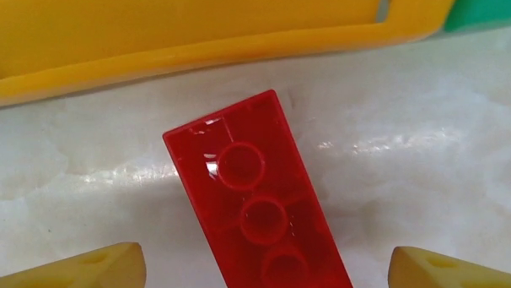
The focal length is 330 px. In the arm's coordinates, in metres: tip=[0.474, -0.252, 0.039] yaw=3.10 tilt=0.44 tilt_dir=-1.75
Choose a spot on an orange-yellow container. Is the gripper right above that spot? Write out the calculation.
Orange-yellow container: pixel (195, 11)
Spot straight below the gripper: (267, 261)
Error right in the image: about -0.017 m
Error up in the image: about 0.060 m
Image right, in the arm's axes = (cos(yaw), sin(yaw)) = (cos(3.10), sin(3.10)) = (-0.999, 0.042)
Image up, in the arm's axes = (-sin(yaw), cos(yaw)) = (-0.042, -0.999)
Move = error right * image right + error up * image up = -0.017 * (-0.999, 0.042) + 0.060 * (-0.042, -0.999) = (0.014, -0.061) m
New position = tip + move = (0.474, -0.252) + (0.014, -0.061) = (0.488, -0.313) m
Distance to move = sqrt(0.014^2 + (-0.061)^2) = 0.063 m
Lined up (within 0.02 m)? 0.063 >= 0.02, so no
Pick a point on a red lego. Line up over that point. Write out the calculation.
Red lego: pixel (262, 214)
Spot straight below the gripper: (267, 261)
Error right in the image: about -0.002 m
Error up in the image: about 0.014 m
Image right, in the arm's axes = (cos(yaw), sin(yaw)) = (cos(3.10), sin(3.10)) = (-0.999, 0.042)
Image up, in the arm's axes = (-sin(yaw), cos(yaw)) = (-0.042, -0.999)
Move = error right * image right + error up * image up = -0.002 * (-0.999, 0.042) + 0.014 * (-0.042, -0.999) = (0.001, -0.014) m
New position = tip + move = (0.474, -0.252) + (0.001, -0.014) = (0.475, -0.266) m
Distance to move = sqrt(0.001^2 + (-0.014)^2) = 0.014 m
Lined up already (within 0.02 m)? 0.014 < 0.02, so yes
